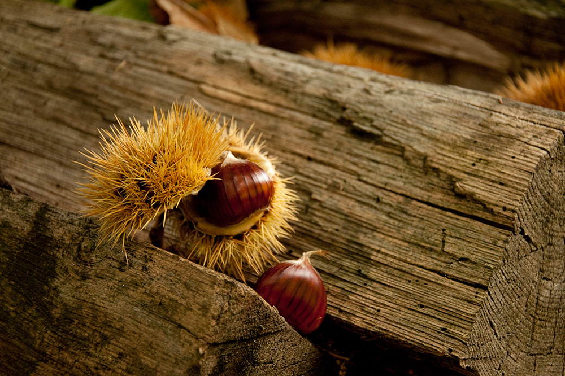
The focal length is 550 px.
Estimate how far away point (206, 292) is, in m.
0.19
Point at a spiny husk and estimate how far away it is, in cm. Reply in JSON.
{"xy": [255, 236], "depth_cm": 21.8}
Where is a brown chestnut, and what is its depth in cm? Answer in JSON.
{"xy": [233, 197], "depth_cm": 20.6}
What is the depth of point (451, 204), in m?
0.25
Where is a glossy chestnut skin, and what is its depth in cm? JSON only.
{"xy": [295, 292], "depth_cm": 20.9}
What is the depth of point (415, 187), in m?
0.25
